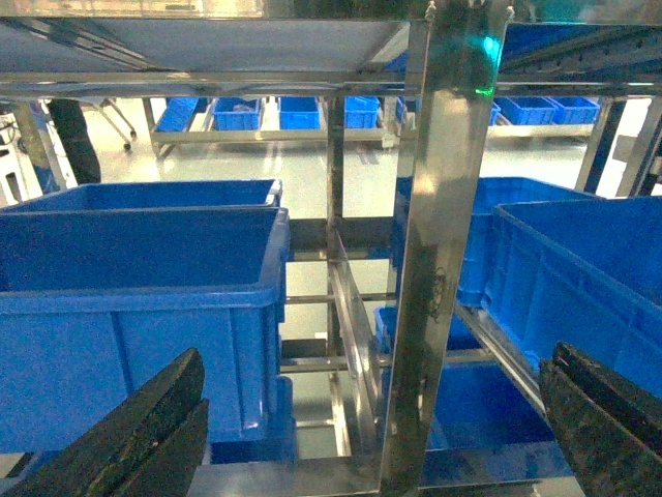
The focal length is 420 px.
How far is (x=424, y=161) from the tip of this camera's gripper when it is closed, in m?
0.153

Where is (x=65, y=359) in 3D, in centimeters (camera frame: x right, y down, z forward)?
(-24.6, 9.0, 37.1)

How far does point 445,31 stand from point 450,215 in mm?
97

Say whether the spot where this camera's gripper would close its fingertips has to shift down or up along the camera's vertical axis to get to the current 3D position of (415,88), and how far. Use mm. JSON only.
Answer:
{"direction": "up", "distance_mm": 120}

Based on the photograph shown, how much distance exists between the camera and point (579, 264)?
43.6cm

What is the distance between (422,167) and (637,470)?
0.178 m

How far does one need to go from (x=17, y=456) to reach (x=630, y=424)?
20.15 inches

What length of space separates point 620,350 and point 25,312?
0.526m

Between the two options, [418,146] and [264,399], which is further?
[264,399]

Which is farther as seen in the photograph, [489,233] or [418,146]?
[489,233]

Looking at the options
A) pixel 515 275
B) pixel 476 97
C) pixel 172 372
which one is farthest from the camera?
pixel 515 275

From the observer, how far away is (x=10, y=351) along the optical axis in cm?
36.5

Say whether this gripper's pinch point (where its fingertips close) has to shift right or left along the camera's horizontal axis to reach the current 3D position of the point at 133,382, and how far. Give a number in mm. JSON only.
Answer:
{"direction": "left", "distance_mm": 201}

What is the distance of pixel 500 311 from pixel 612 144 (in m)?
0.742

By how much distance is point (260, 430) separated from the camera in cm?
42.0

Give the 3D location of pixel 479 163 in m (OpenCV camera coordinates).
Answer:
(0.079, -0.055, 0.239)

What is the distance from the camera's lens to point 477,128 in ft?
0.722

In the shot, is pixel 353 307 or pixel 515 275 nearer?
pixel 515 275

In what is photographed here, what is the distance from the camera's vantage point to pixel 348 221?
1.117 m

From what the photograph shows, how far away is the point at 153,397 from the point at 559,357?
0.088 meters

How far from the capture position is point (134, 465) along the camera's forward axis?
2.87 inches

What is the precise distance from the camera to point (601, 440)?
0.083m

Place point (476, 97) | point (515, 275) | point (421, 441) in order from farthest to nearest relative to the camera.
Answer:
point (515, 275)
point (421, 441)
point (476, 97)

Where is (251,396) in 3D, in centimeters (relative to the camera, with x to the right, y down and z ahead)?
(-8.7, 13.4, 40.9)

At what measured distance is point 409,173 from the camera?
0.789 ft

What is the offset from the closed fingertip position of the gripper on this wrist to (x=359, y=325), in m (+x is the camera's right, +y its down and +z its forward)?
(0.020, 0.083, 0.566)

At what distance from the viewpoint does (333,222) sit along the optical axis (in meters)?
1.054
